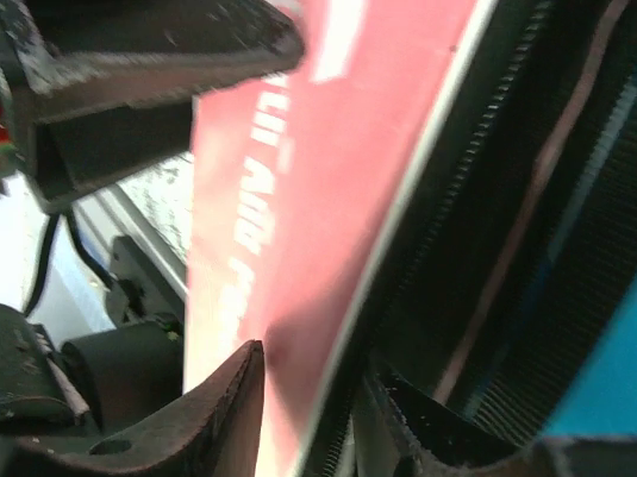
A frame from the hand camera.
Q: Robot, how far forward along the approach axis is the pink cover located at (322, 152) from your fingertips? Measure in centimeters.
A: The pink cover located at (322, 152) is 3.9cm ahead.
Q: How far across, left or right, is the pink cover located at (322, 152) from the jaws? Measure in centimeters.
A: My estimate is 0.5cm right.
